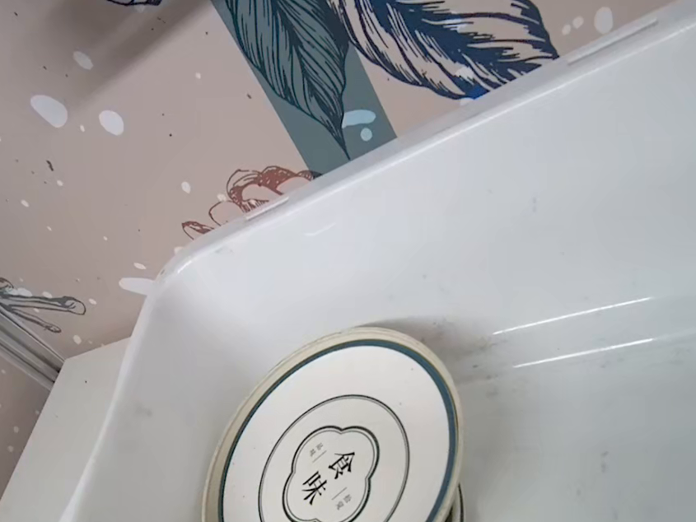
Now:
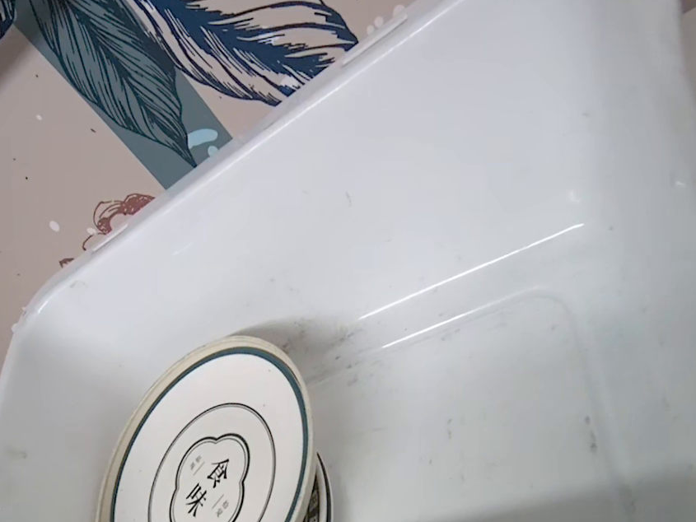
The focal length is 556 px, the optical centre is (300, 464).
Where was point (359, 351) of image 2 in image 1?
[502, 364]
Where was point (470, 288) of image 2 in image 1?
[641, 317]
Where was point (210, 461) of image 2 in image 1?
[333, 451]
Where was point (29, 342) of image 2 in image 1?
[165, 300]
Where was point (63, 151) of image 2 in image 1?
[214, 113]
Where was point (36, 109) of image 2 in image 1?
[197, 66]
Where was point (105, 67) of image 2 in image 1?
[277, 33]
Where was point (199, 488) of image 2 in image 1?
[319, 477]
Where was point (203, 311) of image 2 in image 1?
[343, 297]
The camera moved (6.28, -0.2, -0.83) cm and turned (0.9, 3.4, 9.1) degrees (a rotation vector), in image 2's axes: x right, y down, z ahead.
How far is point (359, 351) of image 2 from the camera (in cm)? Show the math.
In image 1: (502, 364)
Lens distortion: small, but non-square pixels can throw off triangulation
Depth ≈ 40.2 cm
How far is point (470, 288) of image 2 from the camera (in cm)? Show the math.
In image 1: (641, 317)
Lens distortion: small, but non-square pixels can throw off triangulation
Depth ≈ 36.1 cm
